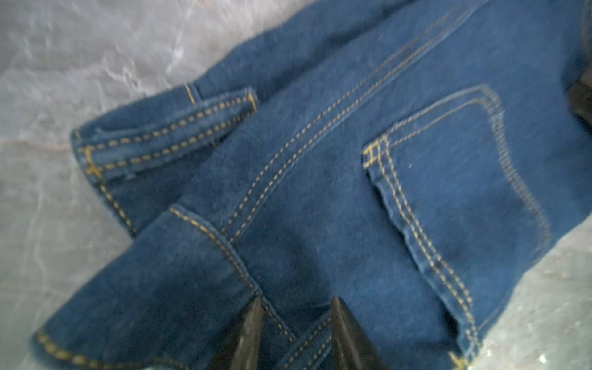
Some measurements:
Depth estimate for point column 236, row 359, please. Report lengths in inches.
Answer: 2.4 inches
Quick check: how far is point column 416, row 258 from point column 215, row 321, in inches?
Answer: 4.2 inches
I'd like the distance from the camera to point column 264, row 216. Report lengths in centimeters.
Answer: 9.5 centimeters
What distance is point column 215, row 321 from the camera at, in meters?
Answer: 0.086 meters
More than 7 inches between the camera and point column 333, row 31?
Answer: no
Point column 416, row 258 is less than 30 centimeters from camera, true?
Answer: yes
